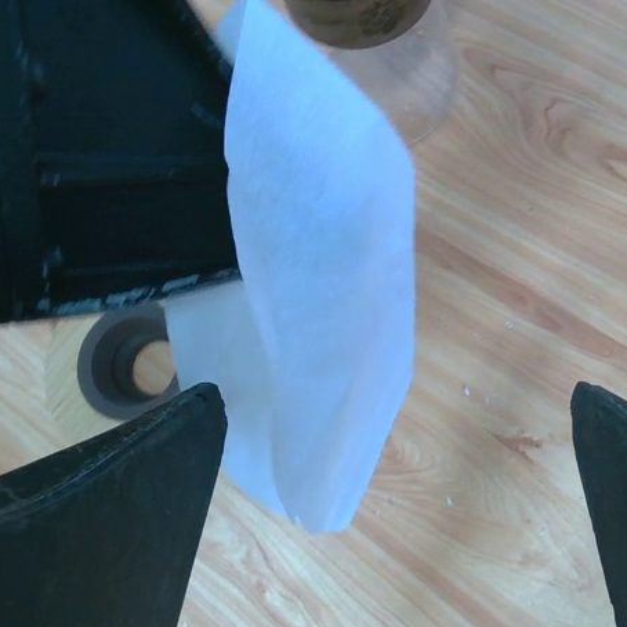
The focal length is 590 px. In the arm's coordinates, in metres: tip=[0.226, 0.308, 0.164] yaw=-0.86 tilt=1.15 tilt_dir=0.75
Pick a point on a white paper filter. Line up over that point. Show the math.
White paper filter: pixel (296, 334)
Spot straight below the gripper: (383, 407)
Error right in the picture ≈ -0.016 m
Error up in the picture ≈ 0.014 m
Picture right, in the arm's axes = (cos(yaw), sin(yaw)) = (cos(-0.86), sin(-0.86)) = (0.652, -0.758)
Picture up, in the arm's axes = (-sin(yaw), cos(yaw)) = (0.758, 0.652)
Move = error right * picture right + error up * picture up = -0.016 * (0.652, -0.758) + 0.014 * (0.758, 0.652) = (0.000, 0.021) m
Goal = tip + move = (0.226, 0.308) + (0.000, 0.021) = (0.226, 0.329) m
Distance to move = sqrt(0.000^2 + 0.021^2) = 0.021 m
Already lined up (within 0.02 m)? 0.021 >= 0.02, so no
